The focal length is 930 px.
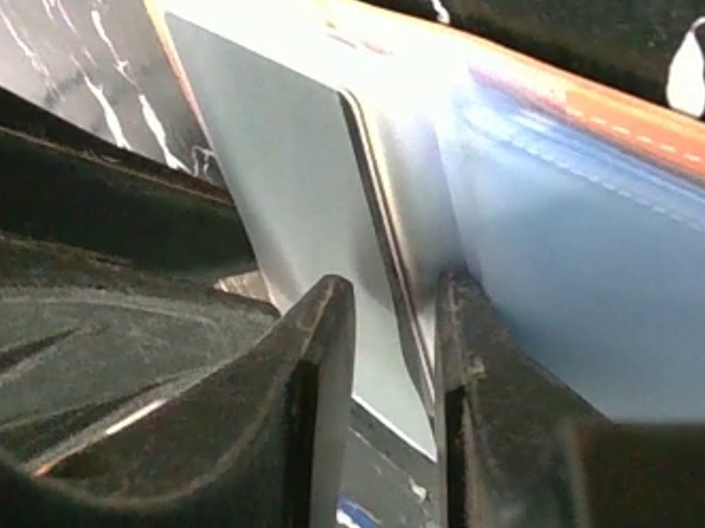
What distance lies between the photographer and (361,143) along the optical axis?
0.450 ft

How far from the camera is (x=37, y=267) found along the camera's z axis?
157mm

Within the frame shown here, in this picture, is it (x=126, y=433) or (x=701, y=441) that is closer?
(x=701, y=441)

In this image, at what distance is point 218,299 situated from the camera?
0.566 feet

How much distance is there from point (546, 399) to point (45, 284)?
9.4 centimetres

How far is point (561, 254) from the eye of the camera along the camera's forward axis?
11.9 centimetres

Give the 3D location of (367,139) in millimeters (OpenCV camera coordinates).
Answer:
(2, -19, 136)

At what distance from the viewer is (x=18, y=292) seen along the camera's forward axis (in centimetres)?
15.3

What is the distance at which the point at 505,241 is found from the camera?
0.13m

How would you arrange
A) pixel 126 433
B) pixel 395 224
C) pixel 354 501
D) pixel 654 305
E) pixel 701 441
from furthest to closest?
pixel 354 501 > pixel 395 224 > pixel 654 305 > pixel 126 433 > pixel 701 441

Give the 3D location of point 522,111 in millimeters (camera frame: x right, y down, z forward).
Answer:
(21, -19, 110)

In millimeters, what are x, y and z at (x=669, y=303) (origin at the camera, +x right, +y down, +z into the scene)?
(38, 5, 109)

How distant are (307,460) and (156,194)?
97 millimetres

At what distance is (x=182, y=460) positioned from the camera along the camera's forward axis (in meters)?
0.08

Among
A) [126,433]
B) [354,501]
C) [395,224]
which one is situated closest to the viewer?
[126,433]

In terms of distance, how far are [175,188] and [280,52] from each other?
0.06m

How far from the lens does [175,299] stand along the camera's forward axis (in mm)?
166

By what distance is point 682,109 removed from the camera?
0.10m

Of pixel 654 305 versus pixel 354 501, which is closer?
pixel 654 305

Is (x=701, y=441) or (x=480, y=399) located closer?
(x=701, y=441)

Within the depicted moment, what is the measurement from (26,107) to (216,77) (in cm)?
4.5

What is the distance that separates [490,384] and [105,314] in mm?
87

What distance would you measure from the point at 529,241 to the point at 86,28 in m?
0.16
